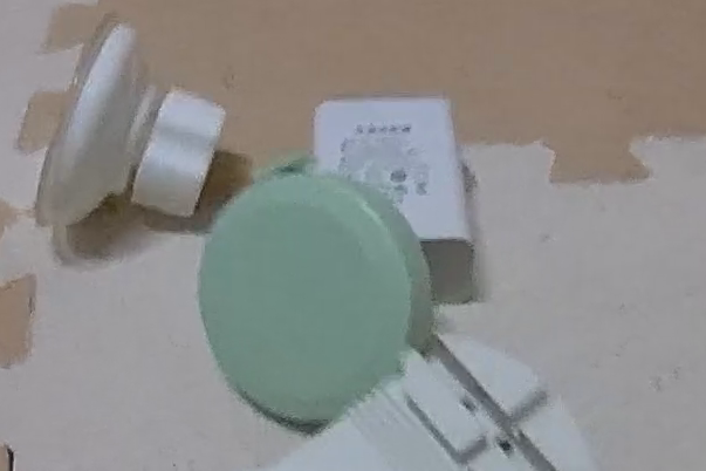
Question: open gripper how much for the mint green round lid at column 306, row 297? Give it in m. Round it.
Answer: 0.05

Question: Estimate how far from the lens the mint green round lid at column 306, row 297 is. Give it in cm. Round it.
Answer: 17

